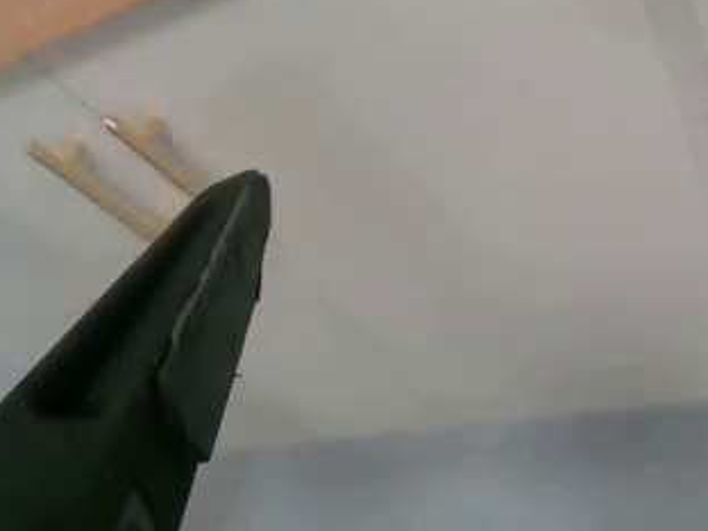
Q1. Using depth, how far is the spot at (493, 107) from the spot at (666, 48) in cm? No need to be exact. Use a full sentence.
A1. In the real scene, the spot at (493, 107) and the spot at (666, 48) are separated by 11 cm, point to point.

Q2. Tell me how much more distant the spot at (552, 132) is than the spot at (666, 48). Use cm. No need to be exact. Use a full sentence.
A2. From the viewpoint, the spot at (552, 132) is farther than the spot at (666, 48) by approximately 7 cm.

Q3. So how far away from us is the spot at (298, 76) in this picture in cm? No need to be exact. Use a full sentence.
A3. The depth of the spot at (298, 76) is 46 cm.

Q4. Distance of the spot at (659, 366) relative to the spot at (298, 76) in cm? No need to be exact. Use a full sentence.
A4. The actual distance between the spot at (298, 76) and the spot at (659, 366) is close to 46 cm.

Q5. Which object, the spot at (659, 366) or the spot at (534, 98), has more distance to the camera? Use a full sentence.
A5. Of the spot at (659, 366) and the spot at (534, 98), the one farther from the camera is the spot at (659, 366).

